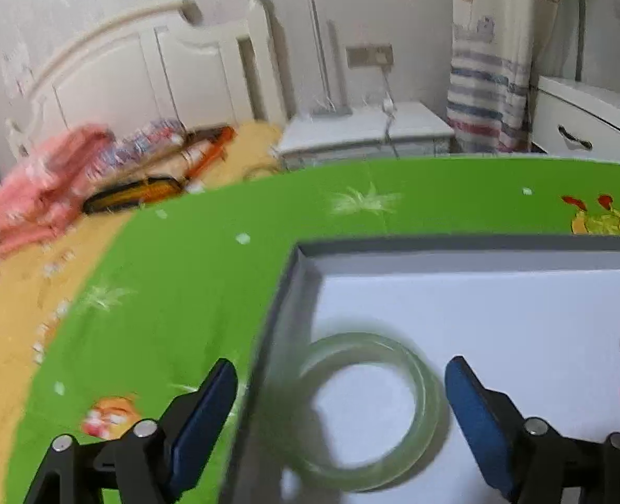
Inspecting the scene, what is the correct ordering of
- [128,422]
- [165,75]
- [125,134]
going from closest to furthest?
[128,422] < [165,75] < [125,134]

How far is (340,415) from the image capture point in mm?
140

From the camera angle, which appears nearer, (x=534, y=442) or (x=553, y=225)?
(x=534, y=442)

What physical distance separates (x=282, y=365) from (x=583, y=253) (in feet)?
0.680

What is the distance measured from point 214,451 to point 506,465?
0.137 meters

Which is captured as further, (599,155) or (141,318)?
(599,155)

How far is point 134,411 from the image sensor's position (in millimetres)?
160

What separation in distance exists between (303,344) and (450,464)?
0.324ft

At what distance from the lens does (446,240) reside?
0.602ft

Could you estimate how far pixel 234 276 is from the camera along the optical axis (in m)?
0.240

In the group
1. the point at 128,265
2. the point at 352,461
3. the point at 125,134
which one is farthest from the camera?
the point at 125,134

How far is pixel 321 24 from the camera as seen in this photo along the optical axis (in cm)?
99.0

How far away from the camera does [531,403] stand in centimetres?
11.7

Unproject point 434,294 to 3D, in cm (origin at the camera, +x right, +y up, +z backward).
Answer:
(7.5, -2.5, -18.5)

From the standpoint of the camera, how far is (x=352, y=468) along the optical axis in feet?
0.356

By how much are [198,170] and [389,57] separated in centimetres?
81.4

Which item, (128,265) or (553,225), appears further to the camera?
(128,265)

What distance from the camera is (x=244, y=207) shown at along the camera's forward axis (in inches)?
12.72

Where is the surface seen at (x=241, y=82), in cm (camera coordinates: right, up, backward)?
(-27.4, 65.4, -110.9)

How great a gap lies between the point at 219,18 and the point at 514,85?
1.047 metres

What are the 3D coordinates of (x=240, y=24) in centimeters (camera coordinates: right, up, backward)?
(-27.4, 83.9, -95.7)

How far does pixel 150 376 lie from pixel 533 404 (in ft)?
0.727

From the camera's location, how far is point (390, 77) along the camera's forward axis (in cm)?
110.5
